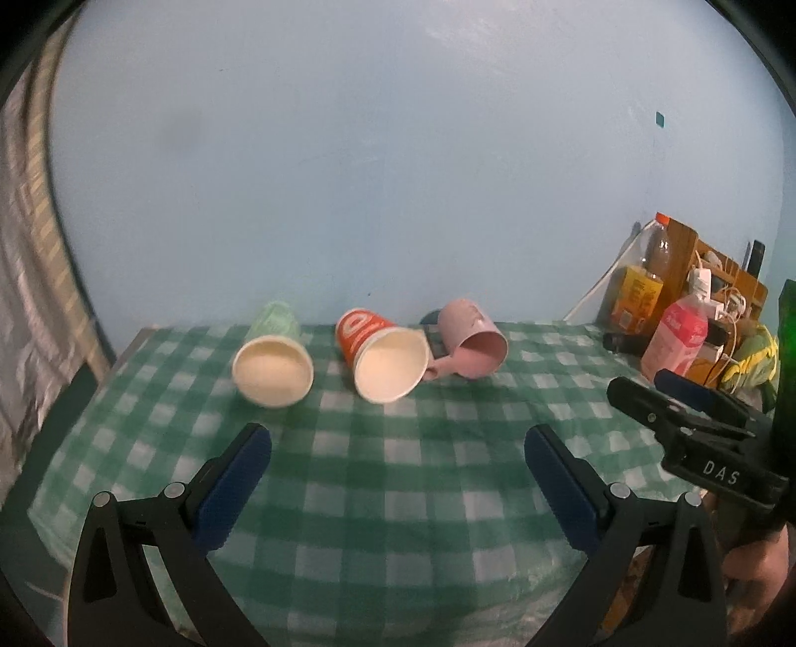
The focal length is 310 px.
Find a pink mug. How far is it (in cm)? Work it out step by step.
Pixel: (476, 347)
Opposite edges: (442, 338), (507, 355)
Size in the image = sqrt((507 - 442)^2 + (355 - 338)^2) = 67 px
Real size ≈ 8.9 cm
Distance = focal length * real size / size in the image = 310 * 8.9 / 67 = 41.2 cm
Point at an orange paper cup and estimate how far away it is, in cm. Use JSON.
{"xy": [385, 356], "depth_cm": 36.9}
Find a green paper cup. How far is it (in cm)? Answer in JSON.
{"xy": [272, 367], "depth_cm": 33.4}
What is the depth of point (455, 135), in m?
0.340
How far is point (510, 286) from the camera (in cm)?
48.5
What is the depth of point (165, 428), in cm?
26.2
